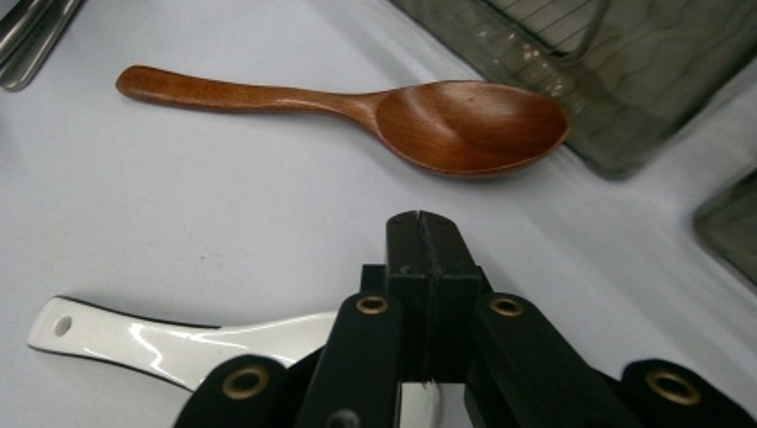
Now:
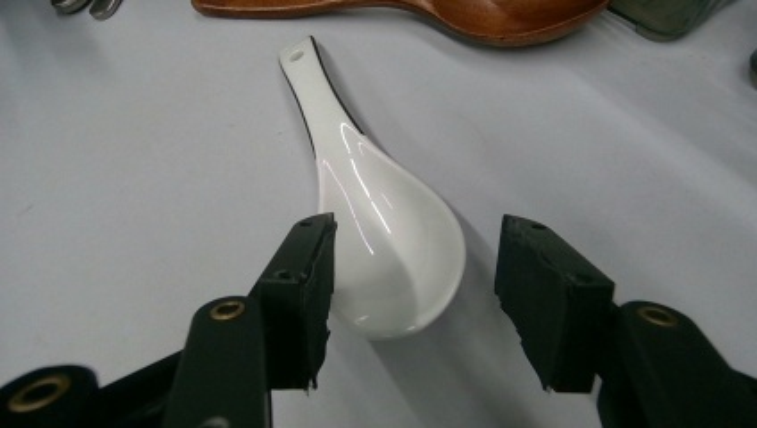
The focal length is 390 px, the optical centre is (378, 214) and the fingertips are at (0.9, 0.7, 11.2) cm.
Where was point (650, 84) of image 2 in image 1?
[597, 230]
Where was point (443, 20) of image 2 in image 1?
[386, 142]
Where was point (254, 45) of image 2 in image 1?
[183, 142]
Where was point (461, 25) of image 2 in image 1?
[404, 150]
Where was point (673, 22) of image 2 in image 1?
[620, 163]
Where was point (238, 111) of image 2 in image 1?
[159, 226]
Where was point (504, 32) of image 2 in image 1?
[449, 166]
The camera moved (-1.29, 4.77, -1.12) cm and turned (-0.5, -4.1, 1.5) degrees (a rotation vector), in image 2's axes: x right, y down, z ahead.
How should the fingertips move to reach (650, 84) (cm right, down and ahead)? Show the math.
Same point in image 1: (597, 230)
Lens distortion: small
With the camera's turn undone = (597, 230) rotated by (0.5, 4.1, -1.5) degrees = (636, 221)
Parallax in y = 221 − 84 = 137 px
Pixels from centre = 221 − 214 = 7 px
Depth = (focal length × move down − pixels from centre × move ahead) ÷ parallax = (390 × 4.77 − 7 × (-1.12)) ÷ 137 = (1860.3 − (-7.84)) ÷ 137 = 1868.14 ÷ 137 = 13.6 cm
Right of the camera = (x − centre x) × depth ÷ focal length = (650 − 378) × 13.6 ÷ 390 = 9.5 cm
Down from the camera = (y − centre y) × depth ÷ focal length = (84 − 214) × 13.6 ÷ 390 = -4.5 cm
Offset = (right, down, depth) − fingertips = (9.5, -4.5, 13.6) − (0.9, 0.7, 11.2) = (8.6, -5.2, 2.4) cm
If I closed now, would that point be between the fingertips? no
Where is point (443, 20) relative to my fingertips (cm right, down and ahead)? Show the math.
Same point in image 1: (386, 142)
Lens distortion: small
With the camera's turn undone = (386, 142) rotated by (0.5, 4.1, -1.5) degrees = (412, 138)
Parallax in y = 138 − 20 = 118 px
Pixels from centre = 138 − 214 = -76 px
Depth = (focal length × move down − pixels from centre × move ahead) ÷ parallax = (390 × 4.77 − (-76) × (-1.12)) ÷ 118 = (1860.3 − 85.12) ÷ 118 = 1775.18 ÷ 118 = 15.0 cm
Right of the camera = (x − centre x) × depth ÷ focal length = (443 − 378) × 15.0 ÷ 390 = 2.5 cm
Down from the camera = (y − centre y) × depth ÷ focal length = (20 − 214) × 15.0 ÷ 390 = -7.5 cm
Offset = (right, down, depth) − fingertips = (2.5, -7.5, 15.0) − (0.9, 0.7, 11.2) = (1.6, -8.2, 3.8) cm
If I closed now, would that point be between the fingertips? no
